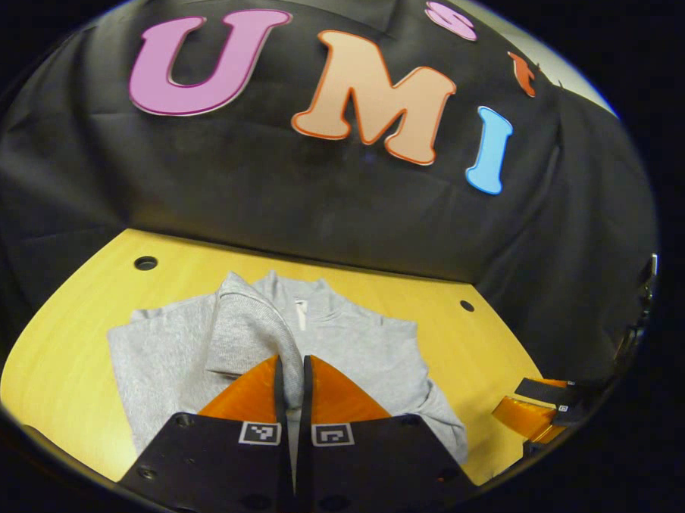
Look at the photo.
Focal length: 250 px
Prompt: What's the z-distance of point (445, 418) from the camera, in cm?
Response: around 25.2 centimeters

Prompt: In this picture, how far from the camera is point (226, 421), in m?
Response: around 0.059 meters

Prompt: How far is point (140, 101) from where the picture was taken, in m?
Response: around 0.243 meters

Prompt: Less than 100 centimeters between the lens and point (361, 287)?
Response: yes

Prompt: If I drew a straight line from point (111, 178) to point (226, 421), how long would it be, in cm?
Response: around 58.3 centimeters

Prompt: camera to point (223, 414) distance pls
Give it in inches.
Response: around 2.7 inches

